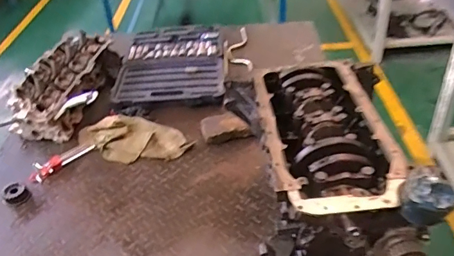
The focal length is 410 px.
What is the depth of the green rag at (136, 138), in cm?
121.9
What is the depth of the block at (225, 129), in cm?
121.8
